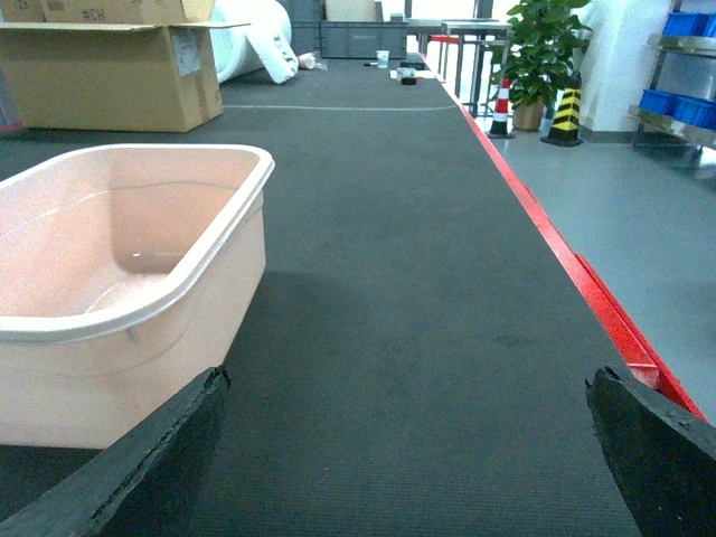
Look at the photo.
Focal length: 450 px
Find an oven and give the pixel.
Oven not found.
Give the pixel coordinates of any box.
column 111, row 359
